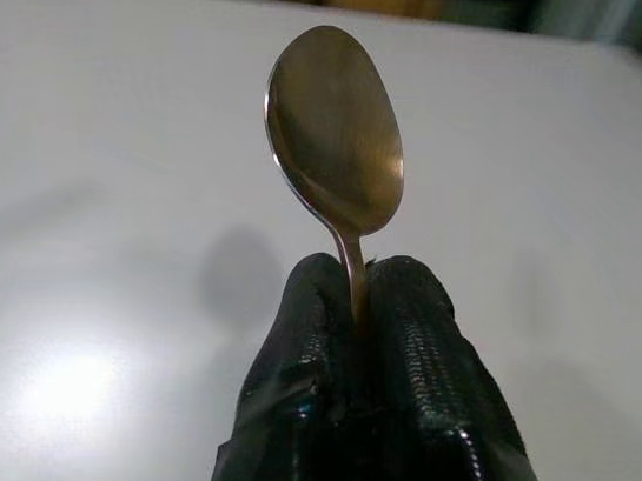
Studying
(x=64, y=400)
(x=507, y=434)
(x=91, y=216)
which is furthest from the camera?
(x=91, y=216)

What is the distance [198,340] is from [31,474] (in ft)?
0.23

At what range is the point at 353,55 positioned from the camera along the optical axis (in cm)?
12.4

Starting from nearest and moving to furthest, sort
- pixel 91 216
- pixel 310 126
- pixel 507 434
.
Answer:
pixel 507 434 → pixel 310 126 → pixel 91 216

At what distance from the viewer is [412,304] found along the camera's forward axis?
7.6cm

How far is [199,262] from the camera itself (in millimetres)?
230

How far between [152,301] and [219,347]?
1.53 inches

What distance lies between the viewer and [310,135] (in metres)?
0.11

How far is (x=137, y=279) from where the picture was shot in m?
0.22

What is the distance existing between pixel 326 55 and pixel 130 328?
141 mm

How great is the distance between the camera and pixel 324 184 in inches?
4.21

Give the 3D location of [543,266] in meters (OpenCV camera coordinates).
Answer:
(0.120, 0.014, 0.258)

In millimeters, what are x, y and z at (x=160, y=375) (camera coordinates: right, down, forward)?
(-62, 52, 184)

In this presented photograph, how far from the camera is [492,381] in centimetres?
6.6

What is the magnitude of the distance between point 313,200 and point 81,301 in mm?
147

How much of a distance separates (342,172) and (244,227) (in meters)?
0.15

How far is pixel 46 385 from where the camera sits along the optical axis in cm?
17.6

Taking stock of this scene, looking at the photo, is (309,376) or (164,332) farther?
(164,332)

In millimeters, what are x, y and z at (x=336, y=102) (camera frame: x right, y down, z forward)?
(4, -33, 116)

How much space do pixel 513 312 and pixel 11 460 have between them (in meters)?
0.21

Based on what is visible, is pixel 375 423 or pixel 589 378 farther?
pixel 589 378

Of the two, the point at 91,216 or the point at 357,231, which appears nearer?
the point at 357,231

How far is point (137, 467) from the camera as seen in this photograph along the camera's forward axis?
0.16 metres
